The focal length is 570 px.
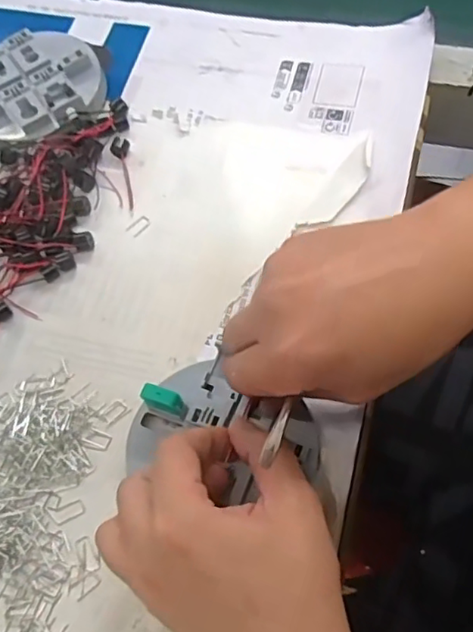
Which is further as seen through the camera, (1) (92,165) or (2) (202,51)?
(2) (202,51)

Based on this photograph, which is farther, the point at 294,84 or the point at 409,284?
the point at 294,84

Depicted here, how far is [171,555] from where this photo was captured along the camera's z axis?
0.226m

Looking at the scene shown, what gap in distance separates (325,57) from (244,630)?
0.396 meters

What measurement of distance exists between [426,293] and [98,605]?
0.230 m

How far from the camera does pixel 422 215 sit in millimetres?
254

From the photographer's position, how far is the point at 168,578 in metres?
0.227

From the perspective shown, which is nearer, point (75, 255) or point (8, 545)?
point (8, 545)

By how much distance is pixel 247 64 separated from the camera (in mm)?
457

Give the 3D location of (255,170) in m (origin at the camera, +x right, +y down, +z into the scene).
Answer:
(0.016, -0.099, 0.413)

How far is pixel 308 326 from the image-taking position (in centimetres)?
22.9

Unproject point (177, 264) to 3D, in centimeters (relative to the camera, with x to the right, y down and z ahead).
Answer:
(-3.6, -3.2, 38.2)

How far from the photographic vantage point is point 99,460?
12.99 inches

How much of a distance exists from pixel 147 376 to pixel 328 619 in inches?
7.07

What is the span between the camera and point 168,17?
487mm

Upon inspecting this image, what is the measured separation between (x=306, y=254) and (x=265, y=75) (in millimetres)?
251

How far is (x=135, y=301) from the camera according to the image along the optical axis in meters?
0.375

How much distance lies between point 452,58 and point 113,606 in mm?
432

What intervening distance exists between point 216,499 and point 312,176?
230 millimetres

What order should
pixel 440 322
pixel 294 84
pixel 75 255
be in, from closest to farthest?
pixel 440 322 < pixel 75 255 < pixel 294 84

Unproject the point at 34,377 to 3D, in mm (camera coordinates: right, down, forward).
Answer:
(-121, 39, 359)

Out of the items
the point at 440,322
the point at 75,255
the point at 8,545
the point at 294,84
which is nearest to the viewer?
the point at 440,322

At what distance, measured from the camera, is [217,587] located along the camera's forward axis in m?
0.219
